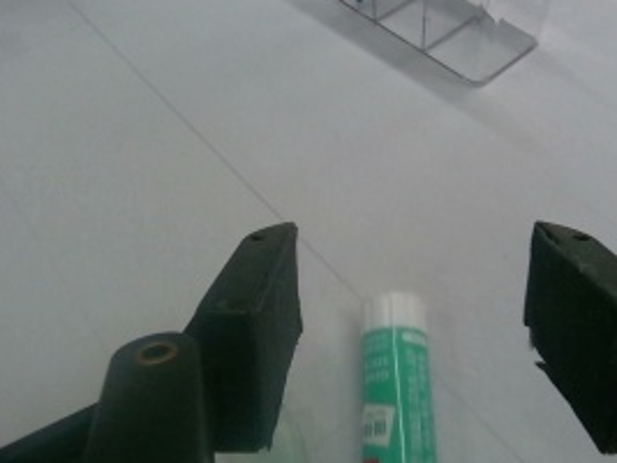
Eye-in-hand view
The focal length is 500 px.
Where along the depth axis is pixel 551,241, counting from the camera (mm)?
Roughly 86 millimetres from the viewpoint.
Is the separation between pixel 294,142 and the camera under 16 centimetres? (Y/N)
N
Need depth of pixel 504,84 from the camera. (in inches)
10.6 inches from the camera.
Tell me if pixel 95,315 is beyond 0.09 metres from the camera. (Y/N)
Y
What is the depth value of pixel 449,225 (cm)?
Approximately 22.5 centimetres.
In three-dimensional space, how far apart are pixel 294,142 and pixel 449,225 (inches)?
I get 3.7 inches.
